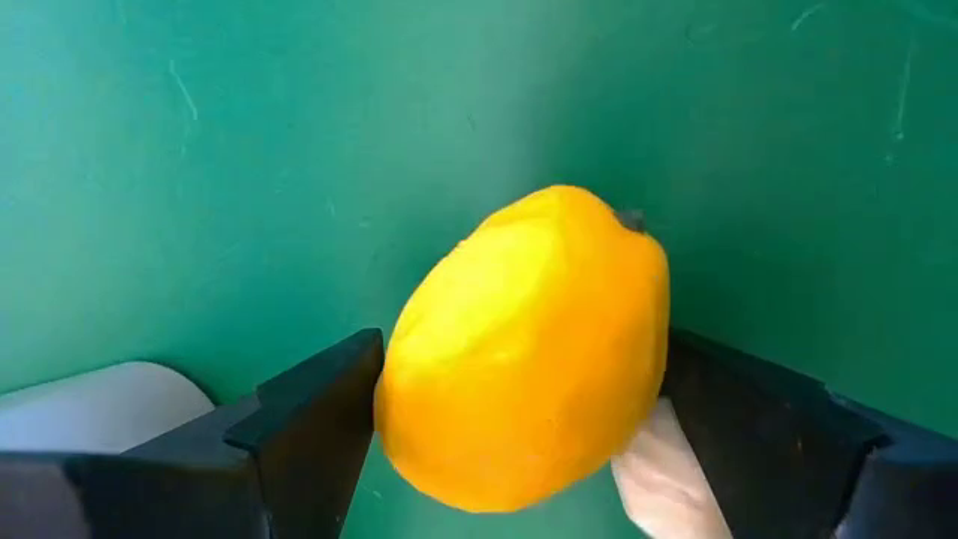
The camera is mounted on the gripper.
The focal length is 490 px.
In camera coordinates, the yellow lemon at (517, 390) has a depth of 82 mm.
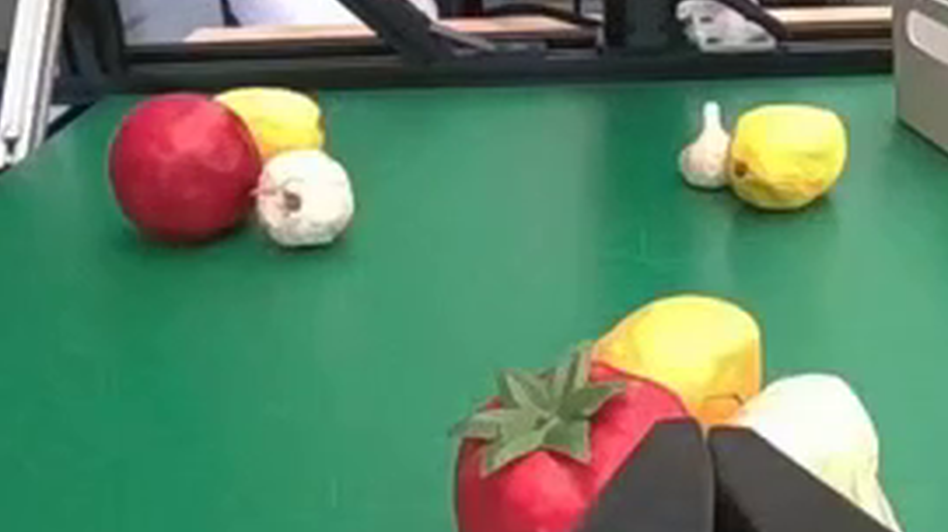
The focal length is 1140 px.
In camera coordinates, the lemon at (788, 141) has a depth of 523 mm.
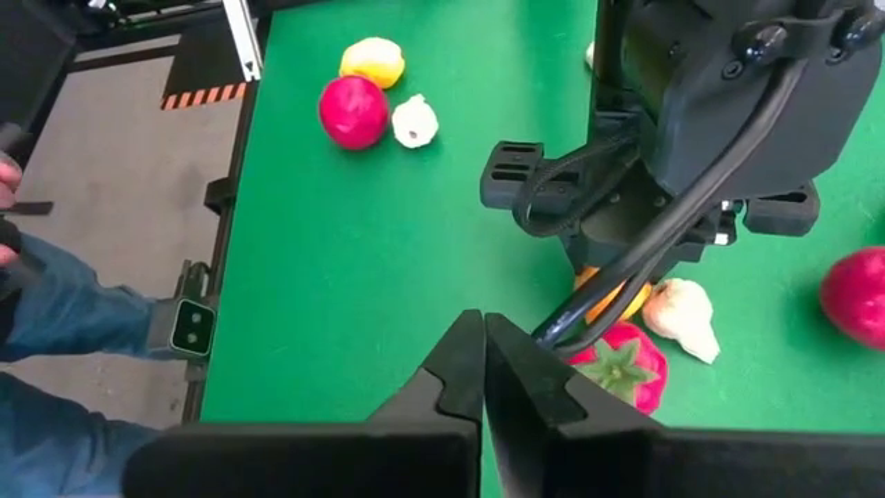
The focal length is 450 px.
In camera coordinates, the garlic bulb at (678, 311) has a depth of 304 mm.
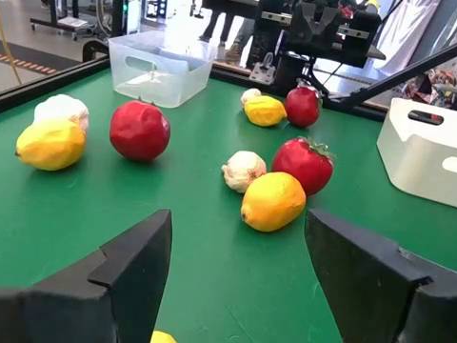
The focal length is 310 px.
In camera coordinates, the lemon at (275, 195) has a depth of 288 mm.
